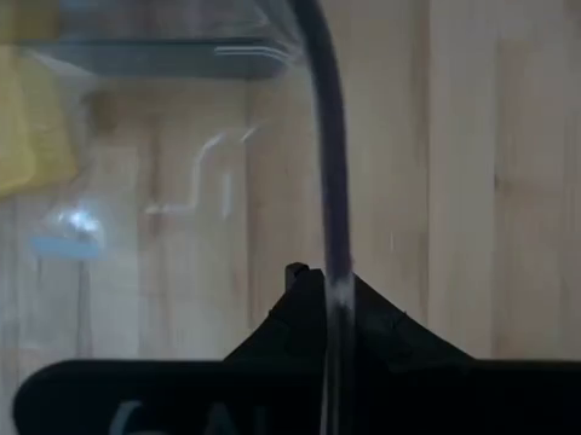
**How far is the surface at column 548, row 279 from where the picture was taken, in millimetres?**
278

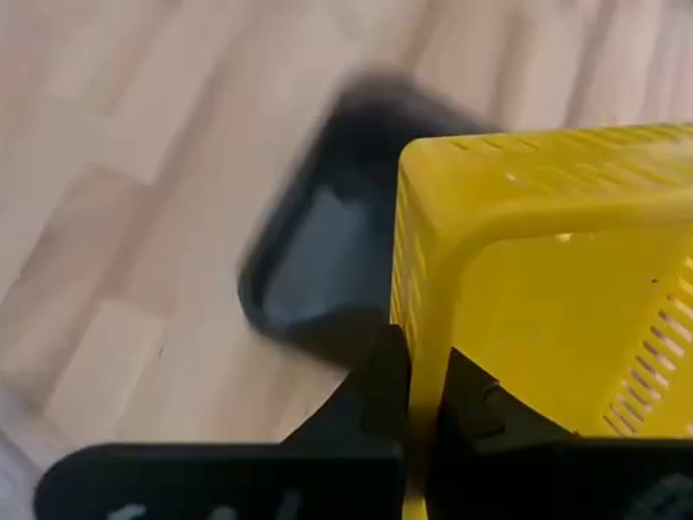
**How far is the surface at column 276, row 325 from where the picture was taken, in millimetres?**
314

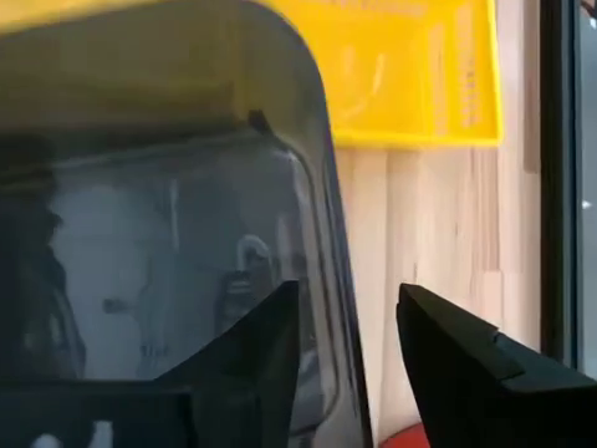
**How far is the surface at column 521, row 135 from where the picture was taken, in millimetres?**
306

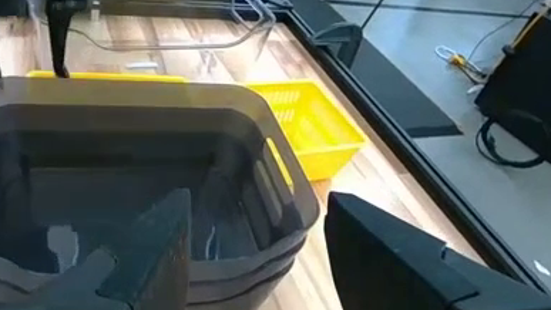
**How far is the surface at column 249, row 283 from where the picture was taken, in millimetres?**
276

